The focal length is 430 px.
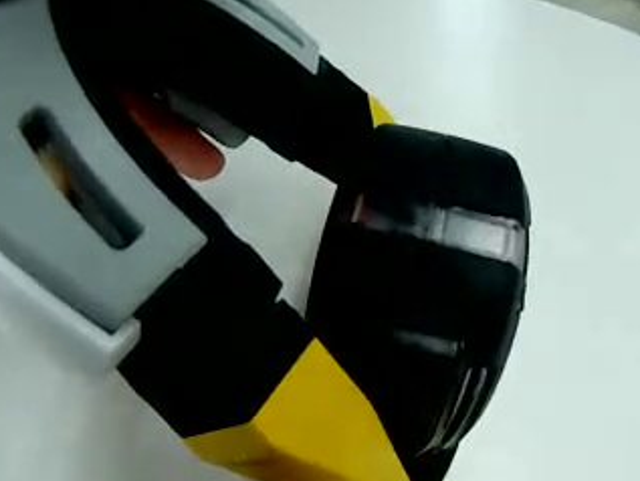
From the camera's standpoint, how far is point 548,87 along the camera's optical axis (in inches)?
10.68

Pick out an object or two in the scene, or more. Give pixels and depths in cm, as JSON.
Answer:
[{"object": "tape", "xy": [427, 290], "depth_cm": 7.6}]

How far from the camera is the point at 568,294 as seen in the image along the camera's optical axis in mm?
163

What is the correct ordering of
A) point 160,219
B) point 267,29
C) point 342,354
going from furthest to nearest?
point 267,29
point 342,354
point 160,219

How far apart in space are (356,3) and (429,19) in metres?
0.07

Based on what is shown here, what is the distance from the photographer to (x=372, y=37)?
1.023ft

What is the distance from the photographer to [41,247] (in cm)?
4.6

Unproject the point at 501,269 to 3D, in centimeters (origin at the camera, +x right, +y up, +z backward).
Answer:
(3.4, -0.5, -7.4)

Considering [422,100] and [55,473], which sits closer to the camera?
[55,473]

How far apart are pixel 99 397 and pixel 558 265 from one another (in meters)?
0.20

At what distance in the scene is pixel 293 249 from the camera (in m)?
0.18

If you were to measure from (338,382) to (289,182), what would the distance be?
0.15 metres

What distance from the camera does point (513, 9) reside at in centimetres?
38.0

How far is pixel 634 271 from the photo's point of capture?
16.9cm

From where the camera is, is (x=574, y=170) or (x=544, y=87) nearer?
(x=574, y=170)

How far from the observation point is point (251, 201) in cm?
20.1

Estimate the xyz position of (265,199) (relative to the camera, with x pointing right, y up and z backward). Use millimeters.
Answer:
(-26, 20, -201)

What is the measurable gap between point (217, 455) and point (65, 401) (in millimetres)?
119
